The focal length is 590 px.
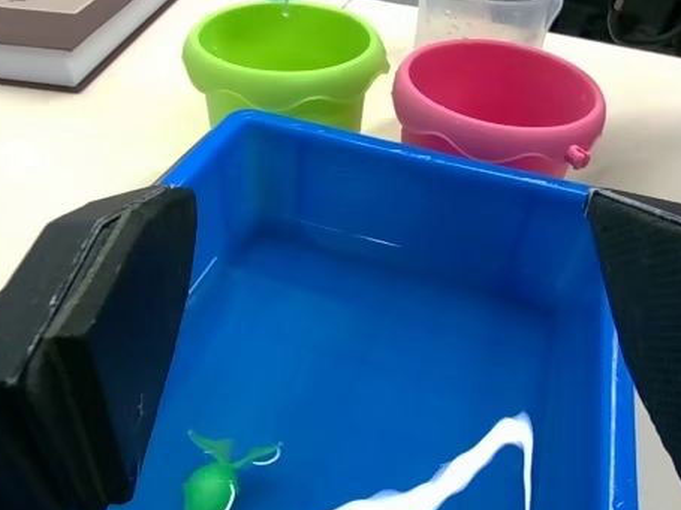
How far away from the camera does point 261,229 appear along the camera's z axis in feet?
1.03

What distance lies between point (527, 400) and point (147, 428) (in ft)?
0.66

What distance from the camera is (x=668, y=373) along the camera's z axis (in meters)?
0.07

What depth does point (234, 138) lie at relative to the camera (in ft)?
0.90

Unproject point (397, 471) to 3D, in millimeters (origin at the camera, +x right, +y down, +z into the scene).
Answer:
(21, 80, 219)

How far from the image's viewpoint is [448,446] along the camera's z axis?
22.8cm

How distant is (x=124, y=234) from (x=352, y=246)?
0.24 m

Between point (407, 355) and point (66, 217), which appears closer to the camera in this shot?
point (66, 217)

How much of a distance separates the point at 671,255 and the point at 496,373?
0.635 feet

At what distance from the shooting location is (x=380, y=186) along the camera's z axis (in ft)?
0.91

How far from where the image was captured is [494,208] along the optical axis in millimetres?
264

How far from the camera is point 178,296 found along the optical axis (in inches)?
3.53

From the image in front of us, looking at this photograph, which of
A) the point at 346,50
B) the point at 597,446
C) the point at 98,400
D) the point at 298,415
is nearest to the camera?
the point at 98,400

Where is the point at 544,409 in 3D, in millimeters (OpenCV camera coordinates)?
(84, 63, 240)

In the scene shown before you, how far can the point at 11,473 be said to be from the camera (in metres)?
0.06

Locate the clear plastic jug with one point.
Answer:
(479, 2)

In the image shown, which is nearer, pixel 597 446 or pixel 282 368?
pixel 597 446

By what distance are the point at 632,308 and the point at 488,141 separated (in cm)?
19.6
